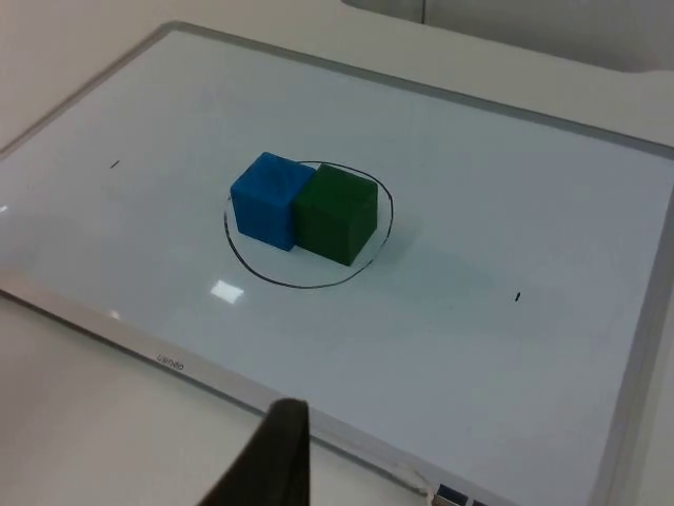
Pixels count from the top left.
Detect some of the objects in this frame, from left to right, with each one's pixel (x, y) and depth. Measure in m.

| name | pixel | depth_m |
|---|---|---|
| blue cube | [262, 196] | 0.482 |
| green cube | [335, 213] | 0.469 |
| whiteboard | [497, 323] | 0.463 |

